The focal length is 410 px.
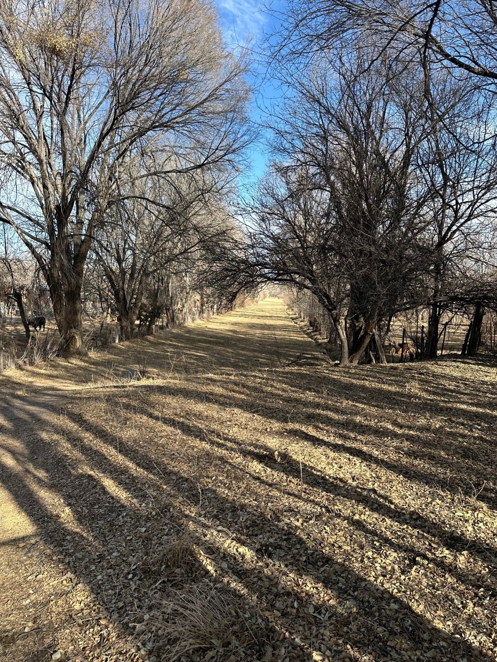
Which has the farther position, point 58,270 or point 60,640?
point 58,270

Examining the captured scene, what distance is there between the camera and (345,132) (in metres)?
8.34

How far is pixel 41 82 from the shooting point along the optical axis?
35.8 feet

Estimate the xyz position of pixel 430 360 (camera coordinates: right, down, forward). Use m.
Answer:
(4.23, 0.68, 9.49)

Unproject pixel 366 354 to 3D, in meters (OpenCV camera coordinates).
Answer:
(3.24, 0.64, 11.24)

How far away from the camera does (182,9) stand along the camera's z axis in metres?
11.1

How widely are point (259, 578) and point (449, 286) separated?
22.8ft

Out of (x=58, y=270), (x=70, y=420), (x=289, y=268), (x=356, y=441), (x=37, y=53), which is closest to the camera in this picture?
(x=356, y=441)

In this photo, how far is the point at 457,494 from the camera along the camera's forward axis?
10.4ft

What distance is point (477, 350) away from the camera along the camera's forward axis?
1084 cm

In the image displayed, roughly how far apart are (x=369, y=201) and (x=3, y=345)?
38.3 feet

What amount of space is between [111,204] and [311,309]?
48.6 feet

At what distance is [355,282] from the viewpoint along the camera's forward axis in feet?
24.5

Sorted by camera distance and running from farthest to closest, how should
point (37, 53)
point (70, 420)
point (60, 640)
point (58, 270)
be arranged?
point (58, 270) > point (37, 53) > point (70, 420) > point (60, 640)

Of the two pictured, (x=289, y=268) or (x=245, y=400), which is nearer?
(x=245, y=400)

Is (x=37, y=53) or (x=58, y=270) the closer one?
(x=37, y=53)

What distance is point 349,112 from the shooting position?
822cm

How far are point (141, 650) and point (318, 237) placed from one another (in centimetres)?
721

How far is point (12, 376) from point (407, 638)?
10.9 metres

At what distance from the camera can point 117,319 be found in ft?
71.6

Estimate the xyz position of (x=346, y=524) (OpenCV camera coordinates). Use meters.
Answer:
(0.70, 1.38, 2.91)

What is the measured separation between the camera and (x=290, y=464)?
3863mm

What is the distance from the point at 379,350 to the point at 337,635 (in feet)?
29.2
